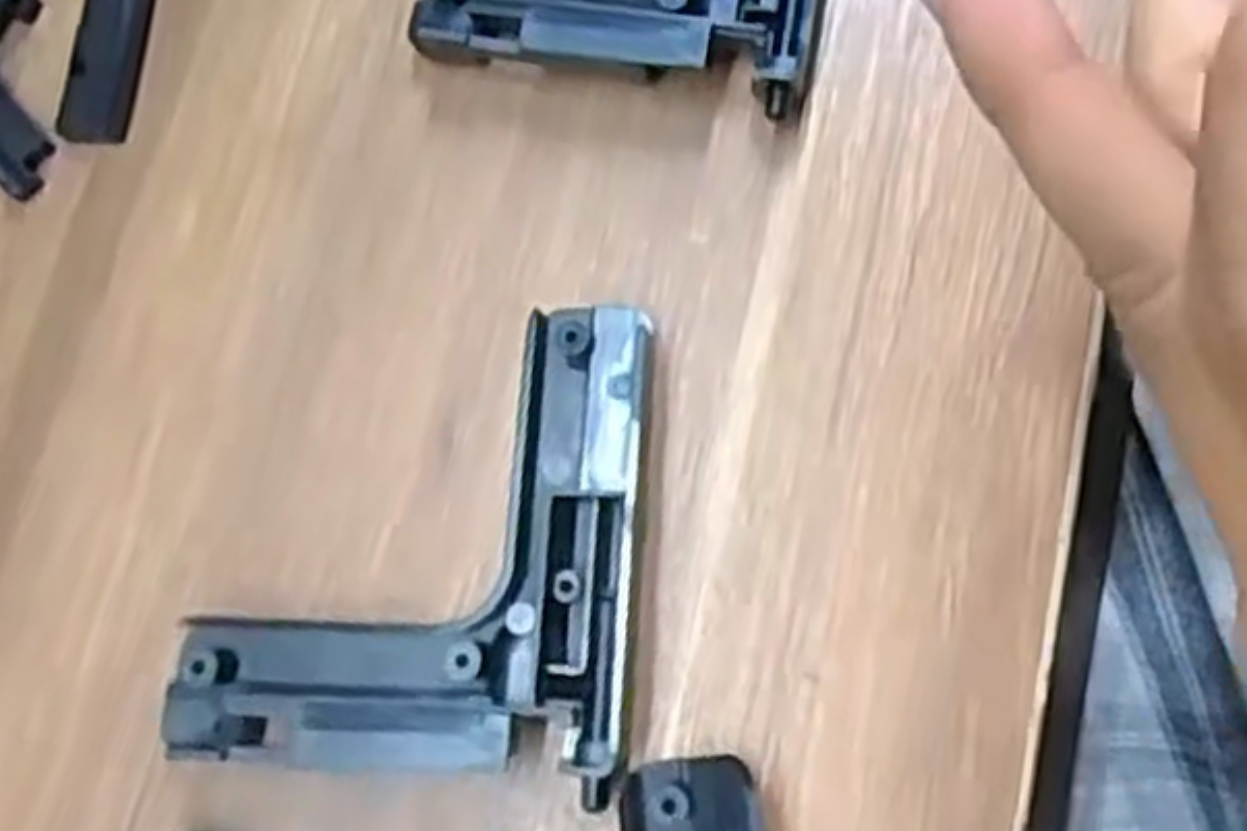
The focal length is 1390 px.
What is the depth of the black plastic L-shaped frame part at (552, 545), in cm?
23.0
